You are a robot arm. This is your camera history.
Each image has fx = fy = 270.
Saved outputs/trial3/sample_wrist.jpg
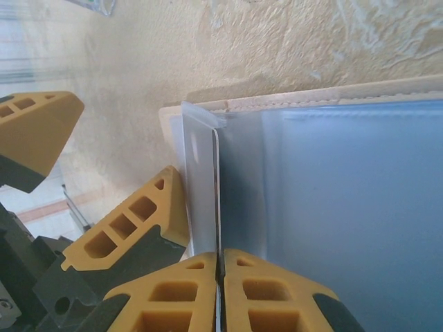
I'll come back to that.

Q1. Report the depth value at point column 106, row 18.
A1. 176 mm

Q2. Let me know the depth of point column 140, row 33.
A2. 147 mm

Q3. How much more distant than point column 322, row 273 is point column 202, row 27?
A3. 20 mm

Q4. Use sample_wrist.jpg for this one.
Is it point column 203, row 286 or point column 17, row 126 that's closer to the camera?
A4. Point column 203, row 286

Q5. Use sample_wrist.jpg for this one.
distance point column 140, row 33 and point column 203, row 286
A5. 135 mm

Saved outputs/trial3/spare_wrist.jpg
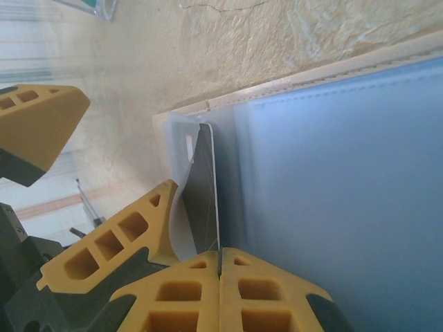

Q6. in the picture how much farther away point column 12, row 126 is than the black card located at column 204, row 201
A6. 41 mm

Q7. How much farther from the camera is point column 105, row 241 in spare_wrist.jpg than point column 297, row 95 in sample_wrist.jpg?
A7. 30 mm

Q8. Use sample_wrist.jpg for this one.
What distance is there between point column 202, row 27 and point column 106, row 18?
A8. 104 mm

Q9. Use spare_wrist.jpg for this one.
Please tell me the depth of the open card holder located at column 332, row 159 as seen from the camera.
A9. 67 mm

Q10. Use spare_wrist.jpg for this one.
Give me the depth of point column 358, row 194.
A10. 63 mm

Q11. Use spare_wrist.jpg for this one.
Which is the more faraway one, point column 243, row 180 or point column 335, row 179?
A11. Point column 243, row 180

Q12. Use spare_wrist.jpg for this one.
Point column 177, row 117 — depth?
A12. 128 mm

